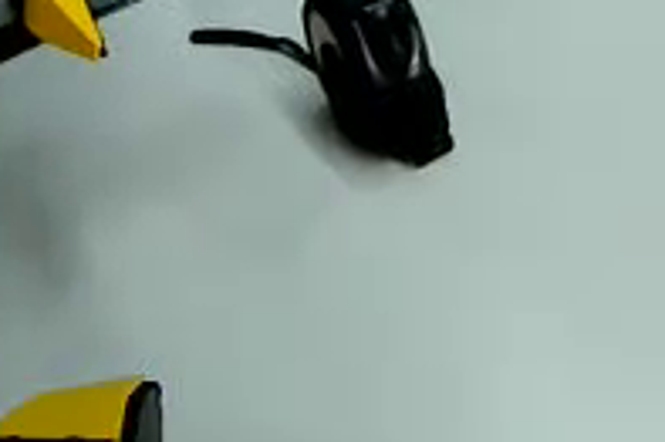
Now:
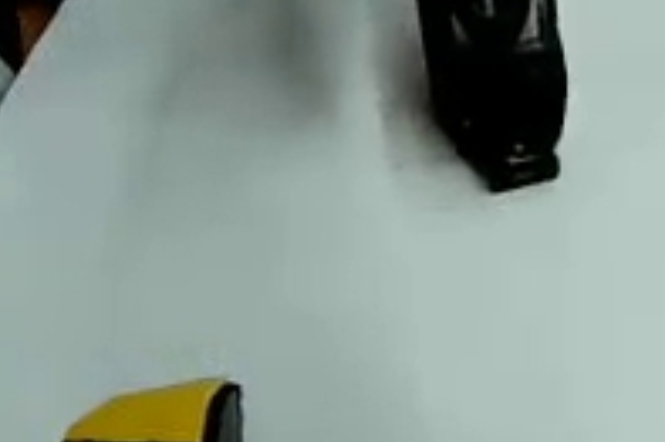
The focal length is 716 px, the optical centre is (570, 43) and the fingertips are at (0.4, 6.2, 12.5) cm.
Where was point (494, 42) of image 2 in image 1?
[398, 74]
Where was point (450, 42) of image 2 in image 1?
[368, 83]
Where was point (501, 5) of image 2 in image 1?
[403, 47]
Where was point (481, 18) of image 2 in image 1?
[391, 60]
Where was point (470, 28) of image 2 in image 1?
[384, 69]
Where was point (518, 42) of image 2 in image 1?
[410, 70]
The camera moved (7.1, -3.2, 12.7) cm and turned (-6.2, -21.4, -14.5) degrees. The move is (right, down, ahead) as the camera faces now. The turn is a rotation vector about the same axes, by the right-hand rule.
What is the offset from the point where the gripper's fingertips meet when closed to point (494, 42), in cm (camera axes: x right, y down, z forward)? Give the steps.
In image 1: (398, 74)
Lens distortion: small
Corrected for the turn = (398, 74) rotated by (6.2, 21.4, 14.5) degrees = (674, -13)
Disparity in x = 674 − 494 = 180 px
Pixels from centre = 674 − 570 = 104 px
Depth = (focal length × move right − pixels from centre × move ahead) / disparity = (716 × 7.1 − 104 × 12.7) / 180 = (5083.6 − 1320.8) / 180 = 3762.8 / 180 = 20.9 cm
Right of the camera = (x − centre x) × depth / focal length = (494 − 570) × 20.9 / 716 = -2.2 cm
Down from the camera = (y − centre y) × depth / focal length = (42 − 43) × 20.9 / 716 = 0.0 cm
From the fingertips = (right, down, depth) − fingertips = (-2.2, 0.0, 20.9) − (0.4, 6.2, 12.5) = (-2.6, -6.2, 8.4) cm
Would closing now pinch that exact spot? no
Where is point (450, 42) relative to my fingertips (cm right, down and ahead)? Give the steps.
In image 1: (368, 83)
Lens distortion: small
Corrected for the turn = (368, 83) rotated by (6.2, 21.4, 14.5) degrees = (644, -12)
Disparity in x = 644 − 450 = 194 px
Pixels from centre = 644 − 570 = 74 px
Depth = (focal length × move right − pixels from centre × move ahead) / disparity = (716 × 7.1 − 74 × 12.7) / 194 = (5083.6 − 939.8) / 194 = 4143.8 / 194 = 21.4 cm
Right of the camera = (x − centre x) × depth / focal length = (450 − 570) × 21.4 / 716 = -3.6 cm
Down from the camera = (y − centre y) × depth / focal length = (42 − 43) × 21.4 / 716 = 0.0 cm
From the fingertips = (right, down, depth) − fingertips = (-3.6, 0.0, 21.4) − (0.4, 6.2, 12.5) = (-4.0, -6.2, 8.9) cm
Would closing now pinch that exact spot? no
